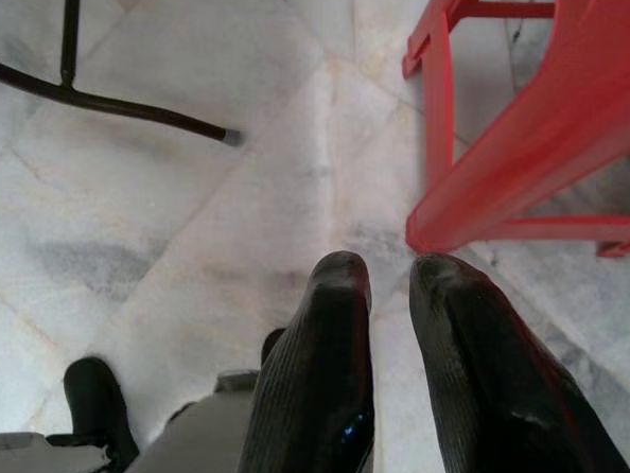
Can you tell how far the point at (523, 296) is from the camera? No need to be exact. Roughly 0.66 m.
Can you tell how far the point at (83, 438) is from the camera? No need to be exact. Roughly 0.55 m.
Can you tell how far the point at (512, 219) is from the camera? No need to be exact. Roughly 0.50 m.
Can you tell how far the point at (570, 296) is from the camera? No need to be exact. Roughly 0.66 m.
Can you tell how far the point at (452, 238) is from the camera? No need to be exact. Roughly 0.55 m.
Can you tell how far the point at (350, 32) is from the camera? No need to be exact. Roughly 0.72 m.
